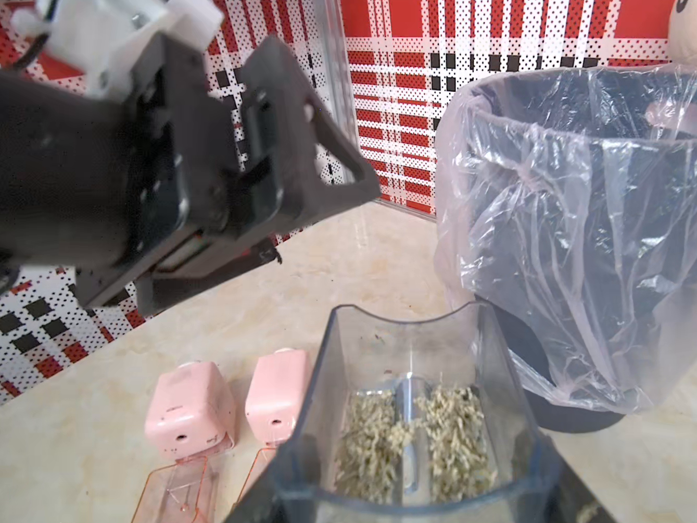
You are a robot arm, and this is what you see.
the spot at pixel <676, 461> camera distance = 28.3 centimetres
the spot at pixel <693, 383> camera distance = 33.4 centimetres
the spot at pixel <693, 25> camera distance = 26.8 centimetres
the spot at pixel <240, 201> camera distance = 13.1 centimetres
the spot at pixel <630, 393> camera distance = 23.1 centimetres
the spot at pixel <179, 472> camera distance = 38.7 centimetres
